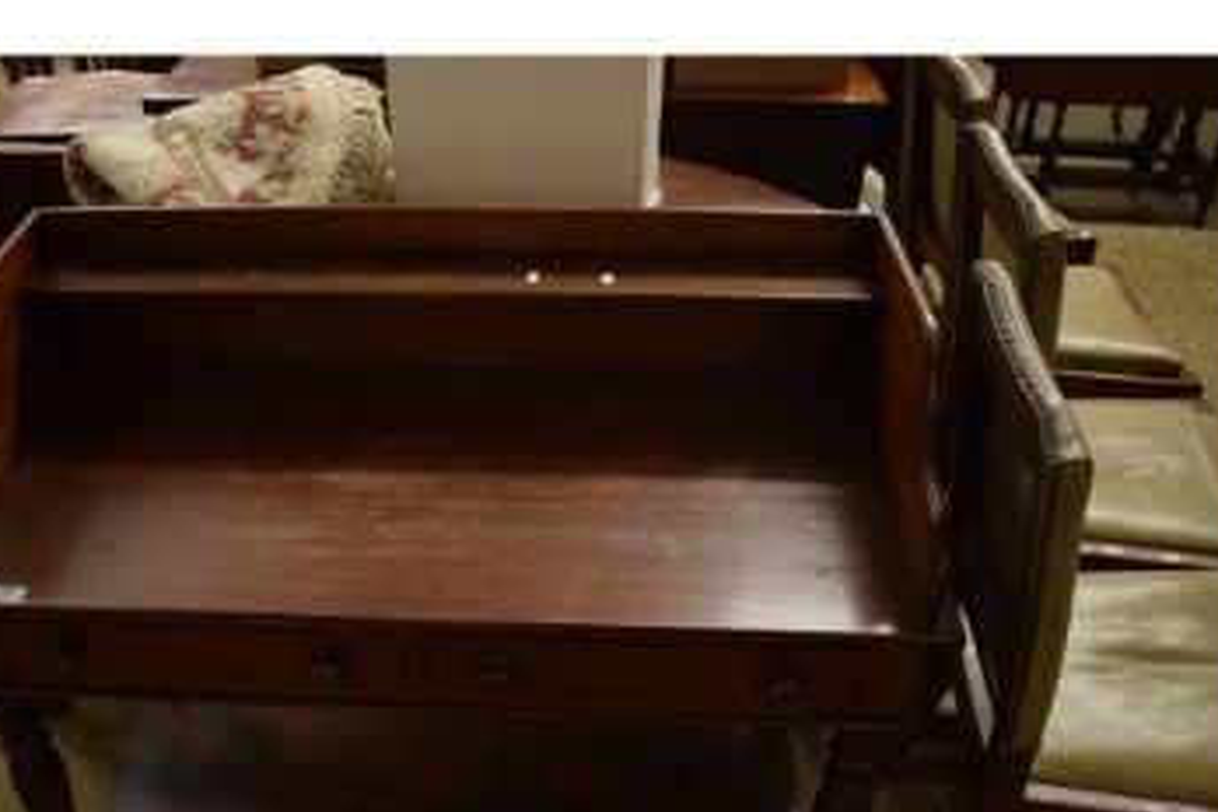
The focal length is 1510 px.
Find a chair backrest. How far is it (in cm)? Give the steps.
Position in the image: (1013, 505)
Edges: (995, 264), (1030, 750)
Apparent span = √((1030 - 995)² + (750 - 264)²) = 487 px
Real span ≈ 48.3 cm
Depth = focal length × real span / apparent span = 1510 × 48.3 / 487 = 149.8 cm
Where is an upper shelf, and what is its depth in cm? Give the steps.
Position in the image: (470, 281)
Edges: (29, 281), (876, 281)
Apparent span = 876 - 29 = 847 px
Real span ≈ 99.0 cm
Depth = focal length × real span / apparent span = 1510 × 99.0 / 847 = 176.5 cm
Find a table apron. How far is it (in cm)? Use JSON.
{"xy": [439, 666], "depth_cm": 159.8}
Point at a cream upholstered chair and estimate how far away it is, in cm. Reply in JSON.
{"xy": [1079, 691], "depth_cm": 172.3}
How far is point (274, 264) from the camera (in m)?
1.821
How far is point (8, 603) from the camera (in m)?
1.575
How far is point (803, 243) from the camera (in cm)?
175.5
